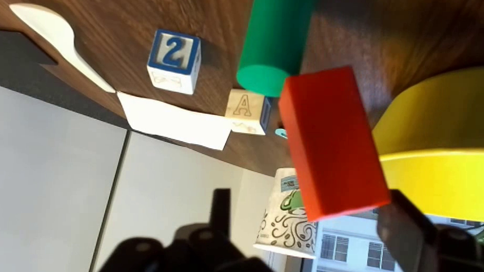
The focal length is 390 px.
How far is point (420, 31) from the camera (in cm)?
21.2
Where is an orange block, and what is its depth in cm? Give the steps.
Position in the image: (333, 149)
Edge pixels: (314, 73), (350, 213)
Span in pixels = sqrt((350 - 314)^2 + (213 - 73)^2) = 145 px
Real span: about 6.0 cm
Depth = focal length * real span / span in pixels = 390 * 6.0 / 145 = 16.1 cm
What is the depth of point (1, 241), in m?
1.46
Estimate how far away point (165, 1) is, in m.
0.23
